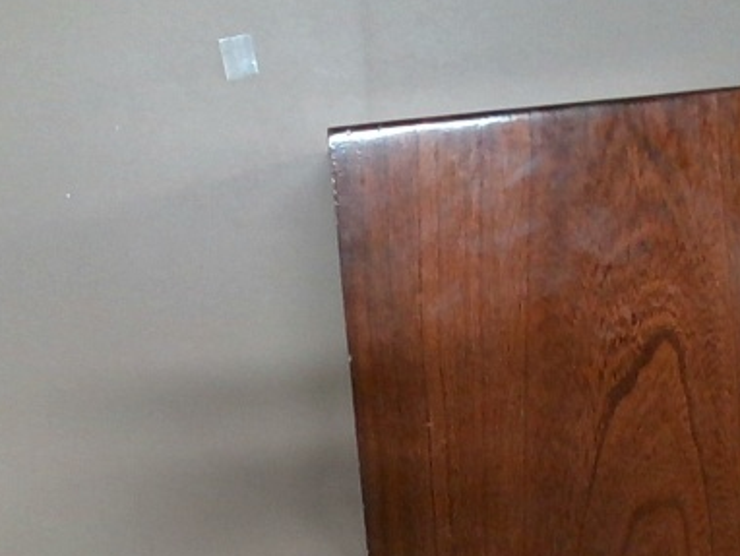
Of the two, the surface at (479, 198) and the surface at (22, 72), the one nearest the camera is the surface at (479, 198).
Of the two, the surface at (101, 279) and the surface at (545, 235), the one nearest the camera is the surface at (545, 235).
Taking depth into account, the surface at (76, 221) and the surface at (169, 31) are 15.8 centimetres apart.
The camera is separated from the surface at (169, 31) by 55.4 centimetres.
The distance from the camera to the surface at (76, 221) is 56.3 centimetres.
